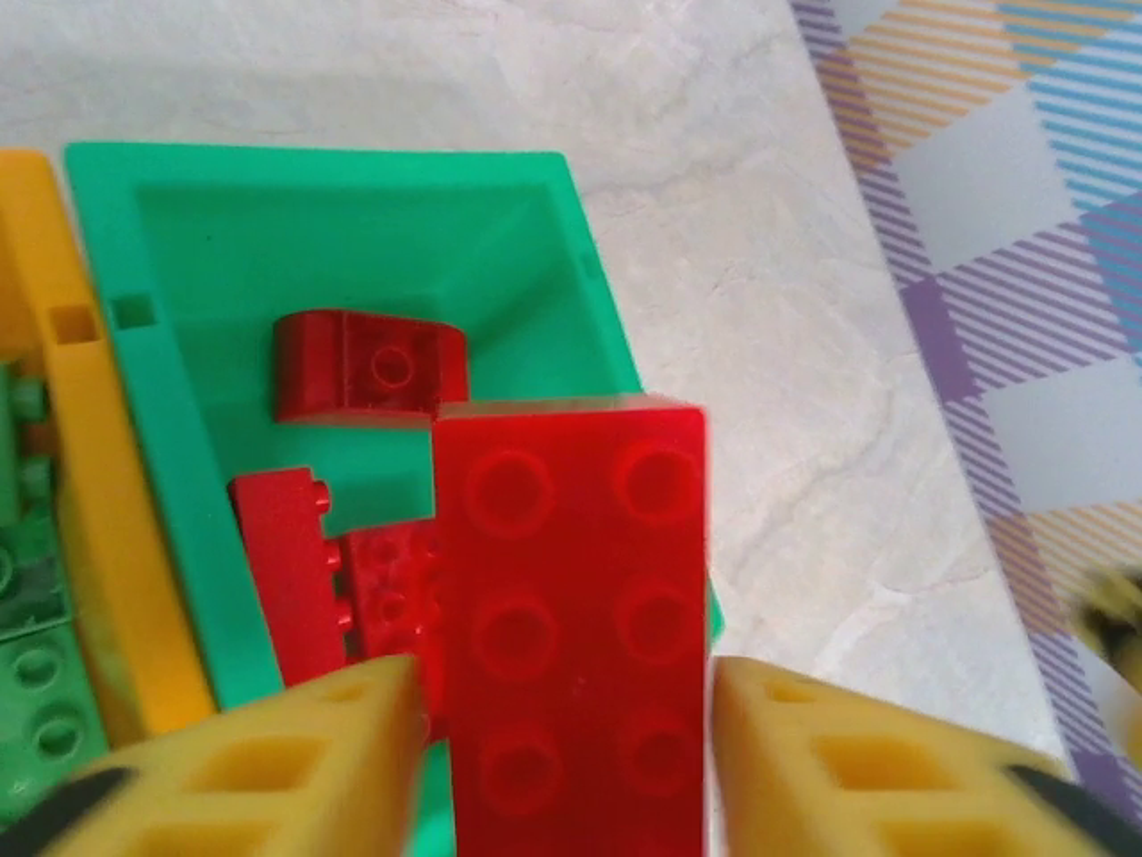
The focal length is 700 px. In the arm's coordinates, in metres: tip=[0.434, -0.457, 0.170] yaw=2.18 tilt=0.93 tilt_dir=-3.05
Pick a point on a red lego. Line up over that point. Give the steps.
Red lego: at (568, 500)
Where the gripper would land: (566, 696)
Gap right in the image ≈ -0.013 m
Gap up in the image ≈ 0.022 m
Image right, in the arm's axes = (cos(yaw), sin(yaw)) = (cos(2.18), sin(2.18)) = (-0.572, 0.820)
Image up, in the arm's axes = (-sin(yaw), cos(yaw)) = (-0.820, -0.572)
Move = gap right · image right + gap up · image up = -0.013 · (-0.572, 0.820) + 0.022 · (-0.820, -0.572) = (-0.011, -0.023) m
New position = tip + move = (0.434, -0.457) + (-0.011, -0.023) = (0.423, -0.480) m
Distance to move = √((-0.011)² + (-0.023)²) = 0.025 m
Lined up before moving (within 0.02 m)? 0.025 ≥ 0.02, so no
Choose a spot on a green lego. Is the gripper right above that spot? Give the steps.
Green lego: at (49, 715)
Where the gripper would land: (566, 696)
Gap right in the image ≈ -0.058 m
Gap up in the image ≈ -0.006 m
Image right, in the arm's axes = (cos(yaw), sin(yaw)) = (cos(2.18), sin(2.18)) = (-0.572, 0.820)
Image up, in the arm's axes = (-sin(yaw), cos(yaw)) = (-0.820, -0.572)
Move = gap right · image right + gap up · image up = -0.058 · (-0.572, 0.820) + (-0.006) · (-0.820, -0.572) = (0.038, -0.044) m
New position = tip + move = (0.434, -0.457) + (0.038, -0.044) = (0.472, -0.501) m
Distance to move = √(0.038² + (-0.044)²) = 0.058 m
Lined up (within 0.02 m)? 0.058 ≥ 0.02, so no
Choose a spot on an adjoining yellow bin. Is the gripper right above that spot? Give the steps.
Adjoining yellow bin: at (145, 670)
Where the gripper would land: (566, 696)
Gap right in the image ≈ -0.045 m
Gap up in the image ≈ 0.003 m
Image right, in the arm's axes = (cos(yaw), sin(yaw)) = (cos(2.18), sin(2.18)) = (-0.572, 0.820)
Image up, in the arm's axes = (-sin(yaw), cos(yaw)) = (-0.820, -0.572)
Move = gap right · image right + gap up · image up = -0.045 · (-0.572, 0.820) + 0.003 · (-0.820, -0.572) = (0.023, -0.039) m
New position = tip + move = (0.434, -0.457) + (0.023, -0.039) = (0.457, -0.496) m
Distance to move = √(0.023² + (-0.039)²) = 0.045 m
Lined up (within 0.02 m)? 0.045 ≥ 0.02, so no
